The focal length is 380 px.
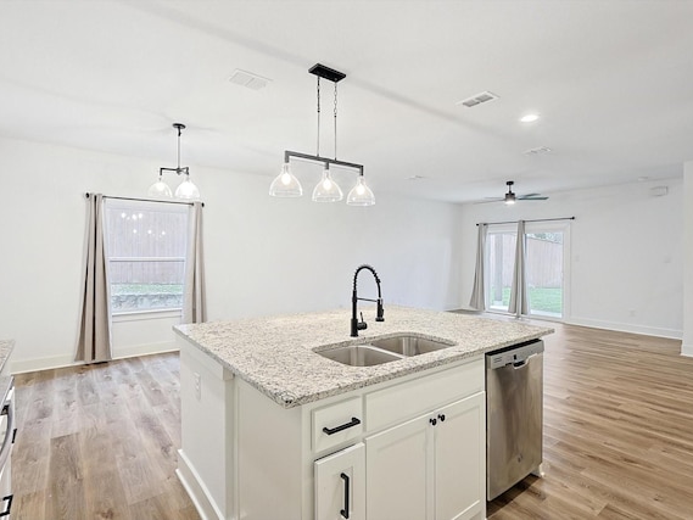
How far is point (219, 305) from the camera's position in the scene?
18.5 feet

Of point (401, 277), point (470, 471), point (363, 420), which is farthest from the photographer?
point (401, 277)

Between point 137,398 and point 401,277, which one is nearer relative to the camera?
point 137,398

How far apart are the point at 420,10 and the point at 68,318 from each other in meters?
5.02

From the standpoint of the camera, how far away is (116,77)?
8.60 feet

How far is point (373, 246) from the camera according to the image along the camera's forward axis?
787 cm

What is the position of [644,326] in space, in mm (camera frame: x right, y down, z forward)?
(5065, 1140, 6553)

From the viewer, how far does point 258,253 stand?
609cm

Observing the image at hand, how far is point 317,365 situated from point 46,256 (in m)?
4.42

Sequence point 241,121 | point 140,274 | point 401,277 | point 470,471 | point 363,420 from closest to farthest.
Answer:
1. point 363,420
2. point 470,471
3. point 241,121
4. point 140,274
5. point 401,277

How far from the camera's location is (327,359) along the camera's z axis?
1760 mm

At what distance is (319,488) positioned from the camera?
1352 millimetres

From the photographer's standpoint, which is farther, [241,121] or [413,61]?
[241,121]

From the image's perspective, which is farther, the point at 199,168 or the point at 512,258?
the point at 512,258

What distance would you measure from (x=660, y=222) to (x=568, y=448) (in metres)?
5.48

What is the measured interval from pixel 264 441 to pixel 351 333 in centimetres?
89

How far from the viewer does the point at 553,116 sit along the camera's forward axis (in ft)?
11.2

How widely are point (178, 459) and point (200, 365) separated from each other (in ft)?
2.93

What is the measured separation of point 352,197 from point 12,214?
160 inches

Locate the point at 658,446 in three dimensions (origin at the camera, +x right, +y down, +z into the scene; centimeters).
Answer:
(228, 137, 283)

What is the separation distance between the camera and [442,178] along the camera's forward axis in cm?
624

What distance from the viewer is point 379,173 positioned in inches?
232

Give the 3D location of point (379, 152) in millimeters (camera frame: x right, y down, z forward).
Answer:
(400, -1318, 4650)
